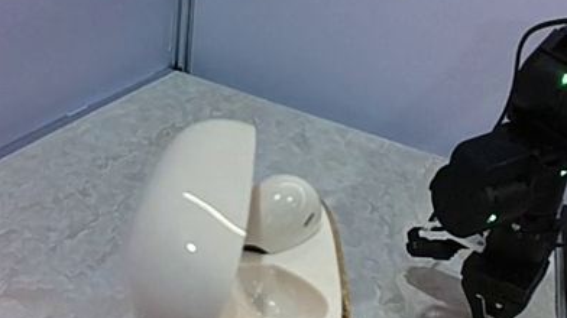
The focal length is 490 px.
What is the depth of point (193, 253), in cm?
6.0
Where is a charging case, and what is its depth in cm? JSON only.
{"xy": [266, 315], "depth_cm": 7.0}
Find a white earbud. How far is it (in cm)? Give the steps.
Position in the image: (285, 211)
Edges: (284, 175), (284, 249)
Span in pixels = 249 - 175 = 74 px
Physical span ≈ 1.3 cm
Depth = focal length × physical span / span in pixels = 490 × 1.3 / 74 = 8.6 cm
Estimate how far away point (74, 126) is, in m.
0.695
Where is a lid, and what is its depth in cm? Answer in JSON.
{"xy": [193, 217], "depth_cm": 6.4}
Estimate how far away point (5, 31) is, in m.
0.592
